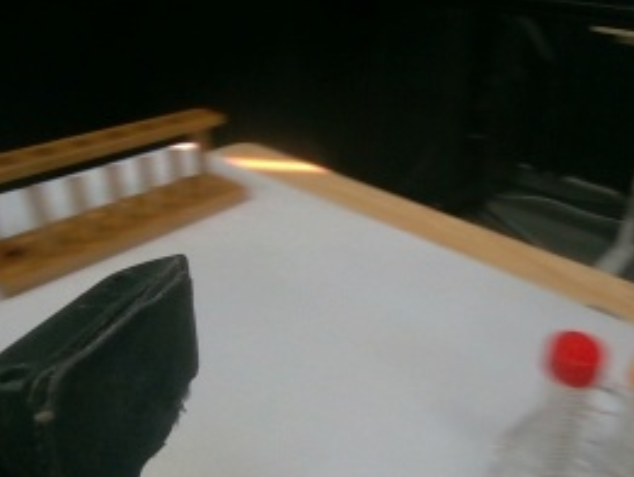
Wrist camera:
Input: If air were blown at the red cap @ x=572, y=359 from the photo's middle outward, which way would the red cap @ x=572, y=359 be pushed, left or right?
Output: right
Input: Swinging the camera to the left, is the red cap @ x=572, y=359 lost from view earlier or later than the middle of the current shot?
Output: earlier
